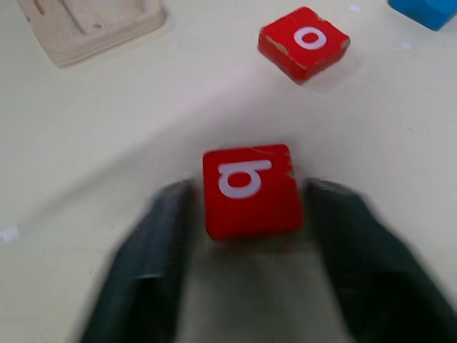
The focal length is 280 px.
Does the block seen at (302, 43) measure less than 1 centimeter from side to side? True or false?
False
Please tell me the depth of the block seen at (302, 43) as seen from the camera. Use cm. Round it.
12
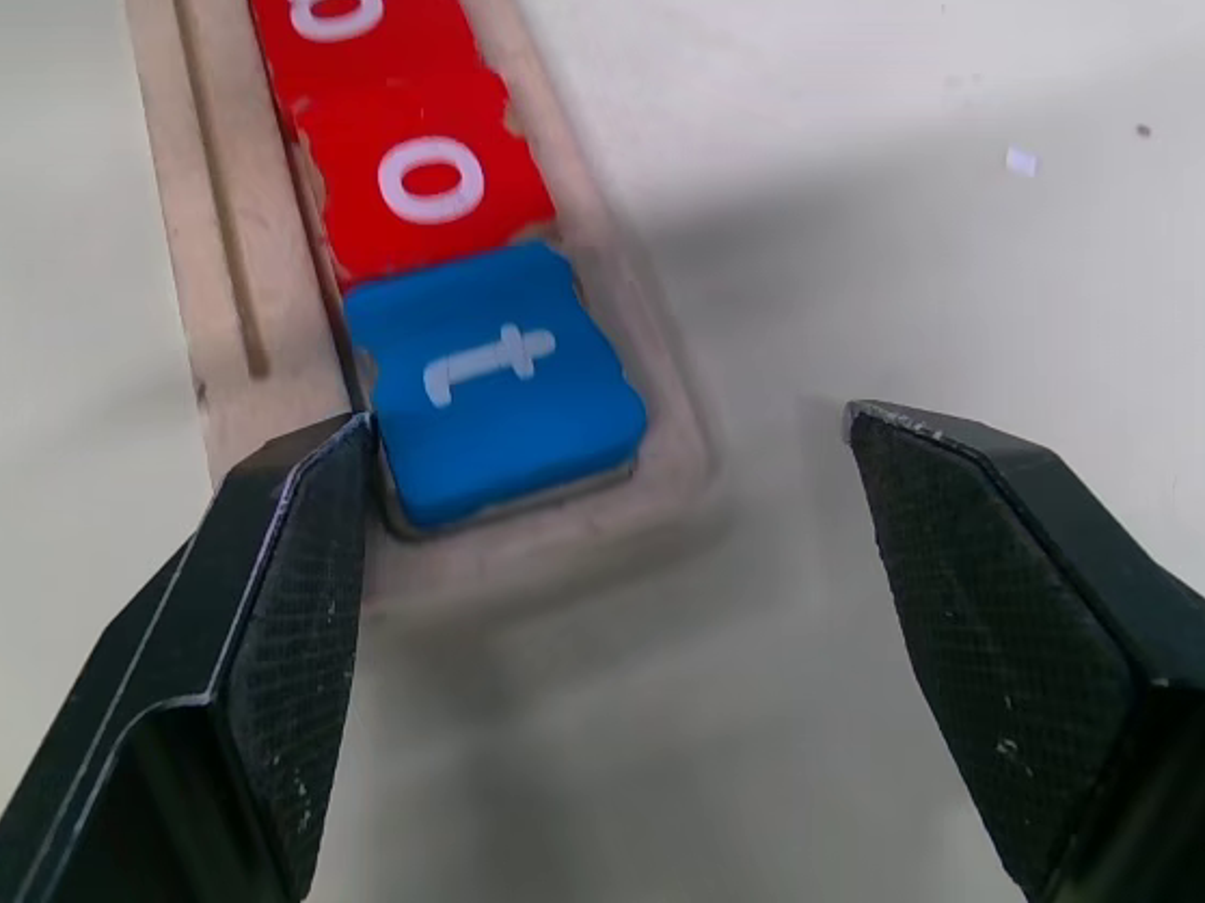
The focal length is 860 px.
Please tell me the depth of the block seen at (504, 396) as seen from the camera. Use cm. Round it.
10
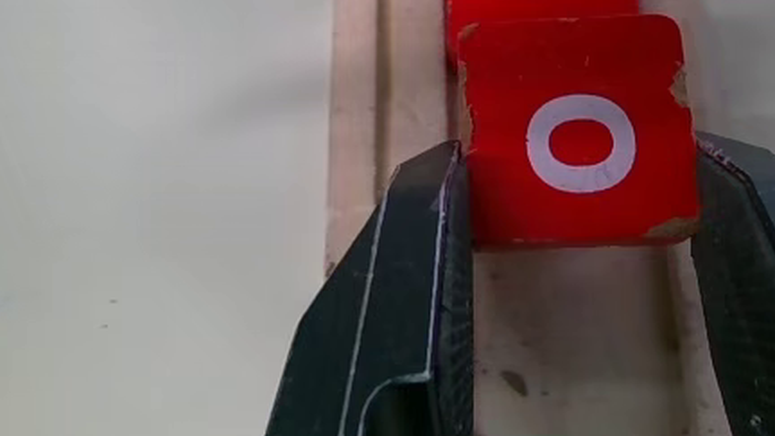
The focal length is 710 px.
Please tell me the depth of the block seen at (580, 146) as seen from the camera. Use cm. Round it.
9
